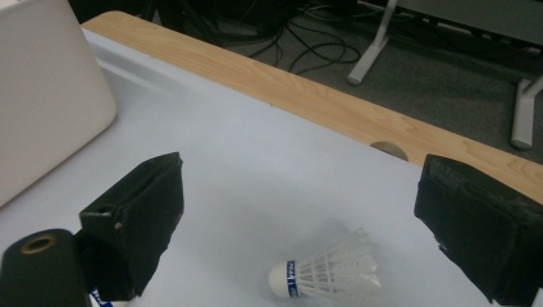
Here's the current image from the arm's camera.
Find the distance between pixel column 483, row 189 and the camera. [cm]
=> 6.8
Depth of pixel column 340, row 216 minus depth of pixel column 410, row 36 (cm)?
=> -136.5
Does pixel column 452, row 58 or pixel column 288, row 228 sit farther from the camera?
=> pixel column 452, row 58
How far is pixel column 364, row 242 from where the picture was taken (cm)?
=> 19.2
